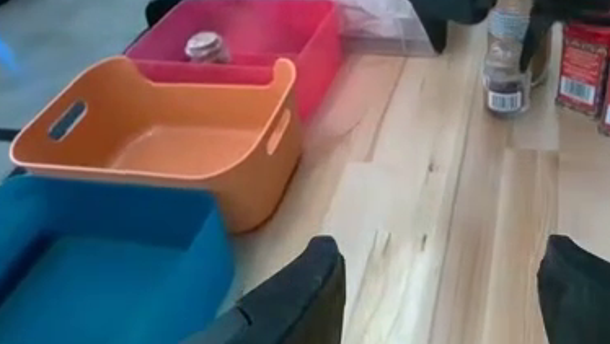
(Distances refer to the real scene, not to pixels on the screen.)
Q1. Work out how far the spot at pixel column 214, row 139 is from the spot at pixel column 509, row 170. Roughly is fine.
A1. approx. 11 inches

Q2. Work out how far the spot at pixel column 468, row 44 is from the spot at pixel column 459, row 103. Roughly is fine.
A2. approx. 4 inches

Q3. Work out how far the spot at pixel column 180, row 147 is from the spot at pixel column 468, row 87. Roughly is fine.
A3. approx. 11 inches

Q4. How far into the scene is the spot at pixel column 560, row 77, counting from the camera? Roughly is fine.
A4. approx. 17 inches

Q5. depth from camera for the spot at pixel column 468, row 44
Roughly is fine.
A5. approx. 22 inches

